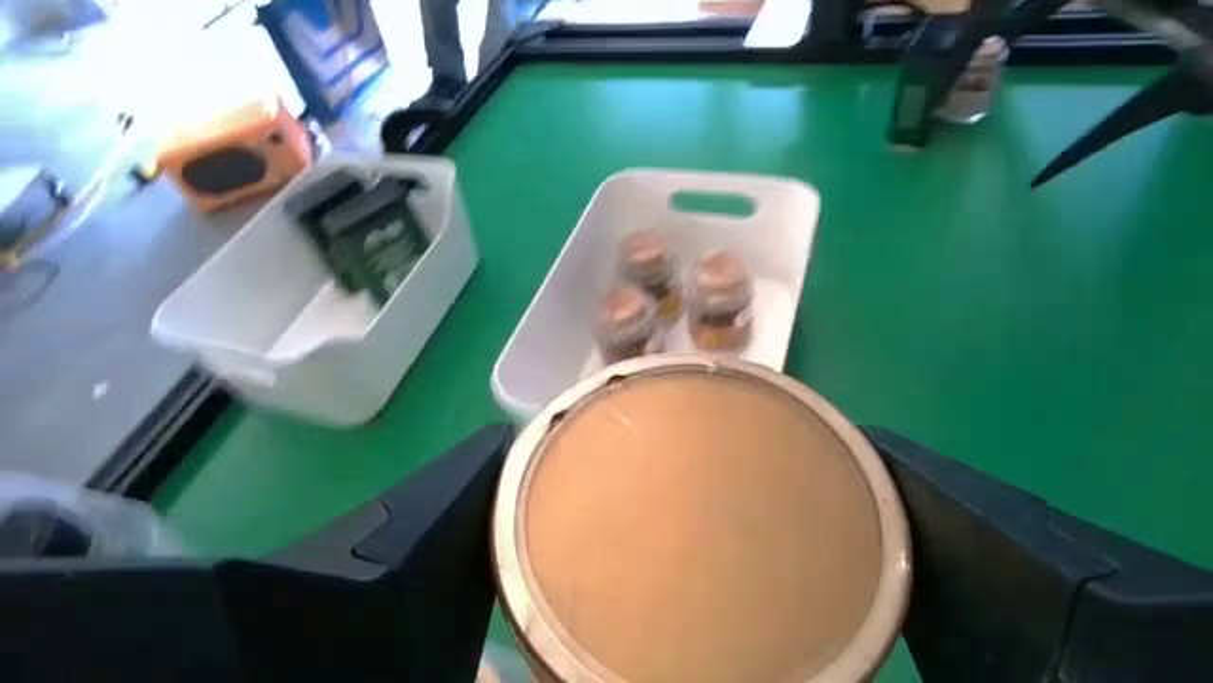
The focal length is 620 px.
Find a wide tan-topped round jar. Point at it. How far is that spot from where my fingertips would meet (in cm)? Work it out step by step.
Where the fingertips would meet: pixel (668, 455), depth: about 11.0 cm
Wide tan-topped round jar: pixel (700, 522), depth: about 8.4 cm
Ahead = object depth - fingertip depth = 8.4 - 11.0 = -2.6 cm
Right of the fingertips: about 0.2 cm
Down from the fingertips: about 0.5 cm
Straight-line distance = sqrt(ahead^2 + right^2 + down^2) = sqrt((-2.6)^2 + 0.2^2 + 0.5^2) = 2.7 cm
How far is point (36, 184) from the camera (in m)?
2.713
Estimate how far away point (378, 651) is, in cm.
5.8
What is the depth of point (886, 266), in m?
0.428
